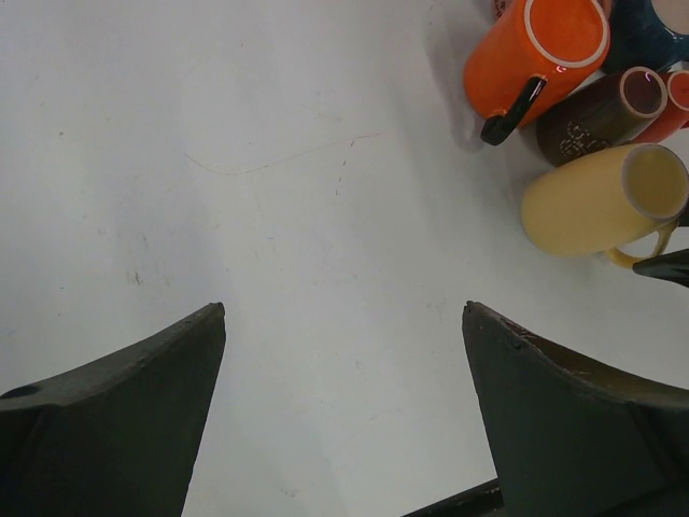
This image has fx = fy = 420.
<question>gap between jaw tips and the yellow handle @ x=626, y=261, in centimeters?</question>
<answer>Roughly 33.7 cm.</answer>
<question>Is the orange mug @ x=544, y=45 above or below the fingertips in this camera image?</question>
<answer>Above.</answer>
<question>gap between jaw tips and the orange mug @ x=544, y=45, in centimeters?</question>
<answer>Roughly 27.8 cm.</answer>
